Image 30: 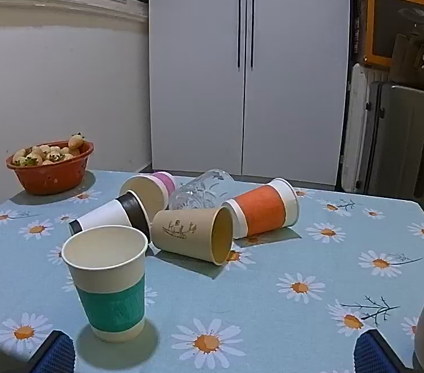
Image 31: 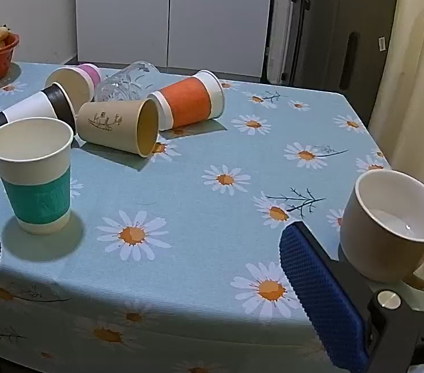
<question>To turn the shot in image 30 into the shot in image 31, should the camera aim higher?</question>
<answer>No.</answer>
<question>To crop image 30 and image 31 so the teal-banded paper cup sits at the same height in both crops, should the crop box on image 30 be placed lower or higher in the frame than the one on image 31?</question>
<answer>Lower.</answer>
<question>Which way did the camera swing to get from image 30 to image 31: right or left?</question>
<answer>Right.</answer>
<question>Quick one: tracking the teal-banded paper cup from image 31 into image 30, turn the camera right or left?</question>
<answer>Right.</answer>
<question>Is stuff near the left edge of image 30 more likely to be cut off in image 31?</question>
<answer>Yes.</answer>
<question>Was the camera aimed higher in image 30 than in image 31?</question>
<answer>Yes.</answer>
